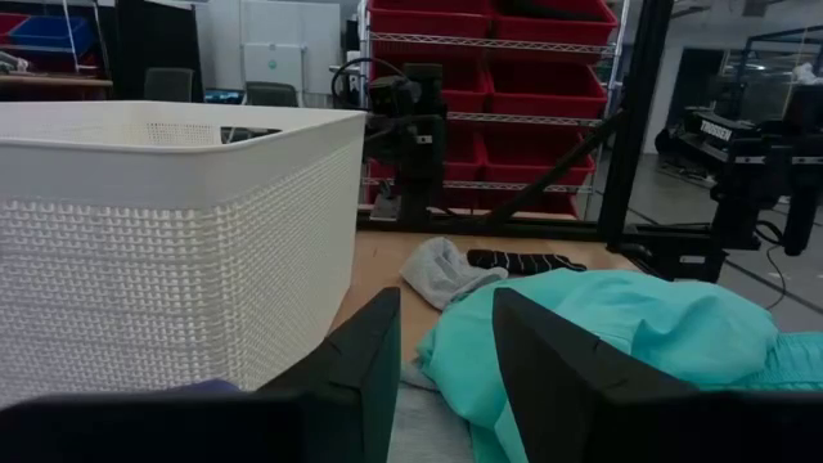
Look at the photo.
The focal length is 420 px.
How far must the fingertips go to be at the turquoise garment at 682,323? I need it in metres. Answer in a sentence. The distance from the fingertips to the turquoise garment at 682,323 is 0.278 m.
